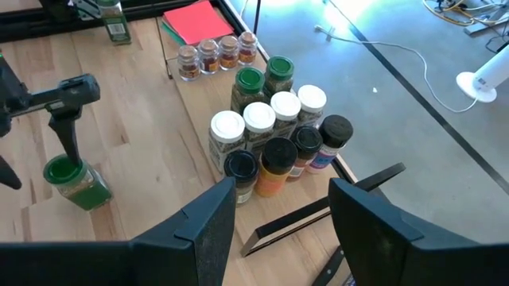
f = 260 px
From the camera, how far is the green lid located at (250, 79), in m?
=> 0.386m.
For the green lid located at (250, 79), is its width over 0.022m? Reply YES or NO.
=> YES.
How long would a straight line from the taller green-lidded jar located at (78, 183) to the green lid located at (250, 79) be, in m?
=> 0.272m.
